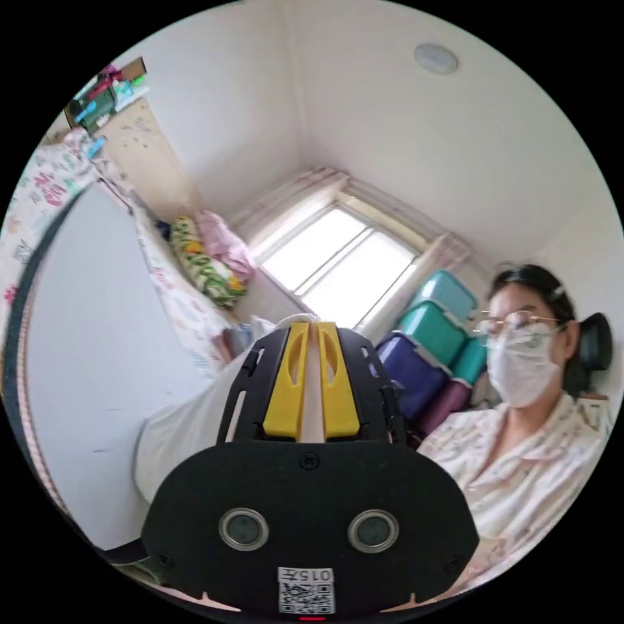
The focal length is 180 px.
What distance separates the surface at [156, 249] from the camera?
1.15 m
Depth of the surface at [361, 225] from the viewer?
3.23 m
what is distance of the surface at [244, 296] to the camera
2.46 m
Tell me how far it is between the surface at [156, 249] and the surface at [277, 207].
2.36 m
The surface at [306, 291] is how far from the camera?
2.80 m
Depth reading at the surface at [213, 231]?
1.92 m
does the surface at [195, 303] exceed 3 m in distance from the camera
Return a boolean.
false
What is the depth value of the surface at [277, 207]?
2.91 m
